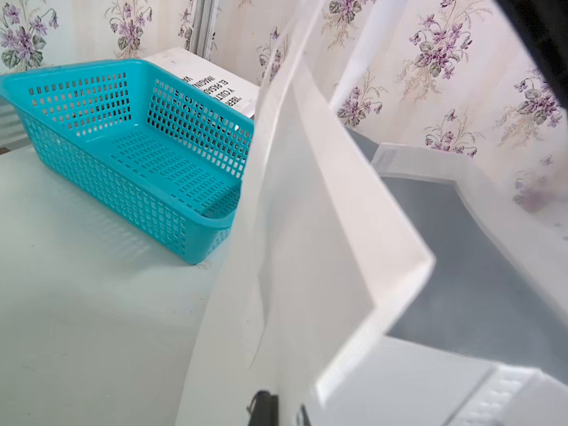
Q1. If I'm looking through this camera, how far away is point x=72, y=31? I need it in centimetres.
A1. Roughly 54.3 cm.

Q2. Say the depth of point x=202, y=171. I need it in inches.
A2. Its depth is about 23.0 in.

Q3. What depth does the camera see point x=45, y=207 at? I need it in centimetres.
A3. 41.9 cm.

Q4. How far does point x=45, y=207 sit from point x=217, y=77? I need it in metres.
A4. 0.418 m or so.

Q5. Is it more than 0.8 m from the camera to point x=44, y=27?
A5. no

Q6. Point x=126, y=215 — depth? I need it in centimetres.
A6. Its depth is about 43.1 cm.

